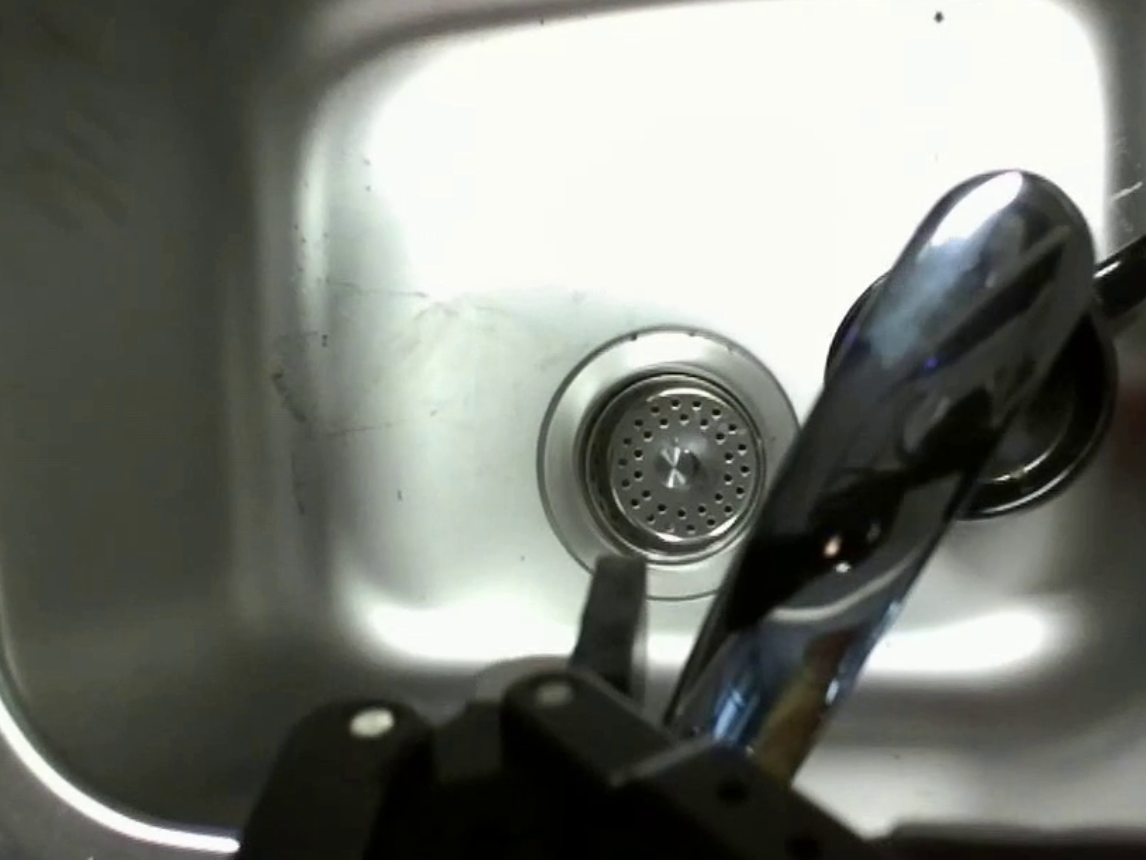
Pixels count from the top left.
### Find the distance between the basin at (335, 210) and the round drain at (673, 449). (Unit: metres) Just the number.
0.195

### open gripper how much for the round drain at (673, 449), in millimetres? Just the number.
81

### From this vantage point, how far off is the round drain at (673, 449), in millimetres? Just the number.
469

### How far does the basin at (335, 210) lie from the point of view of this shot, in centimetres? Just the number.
48.4

